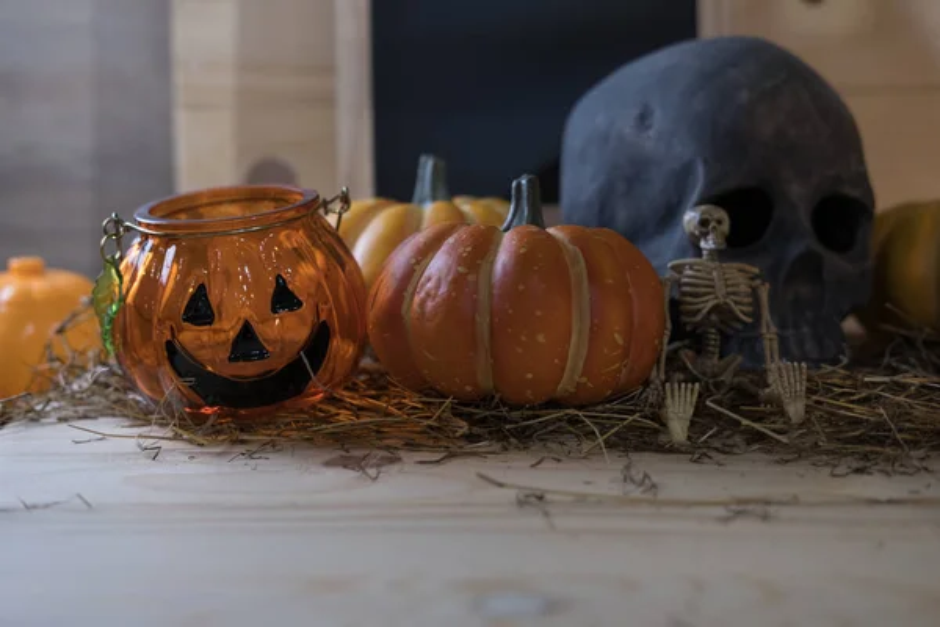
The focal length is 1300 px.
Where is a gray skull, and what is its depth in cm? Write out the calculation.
Pixel: (737, 170)
Edge pixels: (605, 79), (868, 286)
Apparent size = sqrt((868 - 605)**2 + (286 - 79)**2) = 335 px
Physical size ~ 12.5 cm
Distance from the camera = focal length * physical size / apparent size = 1300 * 12.5 / 335 = 48.5 cm
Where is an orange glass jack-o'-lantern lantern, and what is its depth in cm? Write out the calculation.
Pixel: (234, 301)
Edge pixels: (96, 289), (362, 311)
Apparent size = sqrt((362 - 96)**2 + (311 - 289)**2) = 267 px
Physical size ~ 8.9 cm
Distance from the camera = focal length * physical size / apparent size = 1300 * 8.9 / 267 = 43.3 cm
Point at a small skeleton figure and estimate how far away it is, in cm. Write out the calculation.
Pixel: (715, 318)
Edge pixels: (699, 206), (730, 381)
Apparent size = sqrt((730 - 699)**2 + (381 - 206)**2) = 178 px
Physical size ~ 6.2 cm
Distance from the camera = focal length * physical size / apparent size = 1300 * 6.2 / 178 = 45.3 cm
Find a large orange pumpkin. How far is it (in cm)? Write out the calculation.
Pixel: (519, 311)
Edge pixels: (368, 308), (663, 314)
Apparent size = sqrt((663 - 368)**2 + (314 - 308)**2) = 295 px
Physical size ~ 9.6 cm
Distance from the camera = focal length * physical size / apparent size = 1300 * 9.6 / 295 = 42.3 cm
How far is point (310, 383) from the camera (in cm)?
44.1
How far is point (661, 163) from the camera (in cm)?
48.3
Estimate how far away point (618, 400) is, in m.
0.443
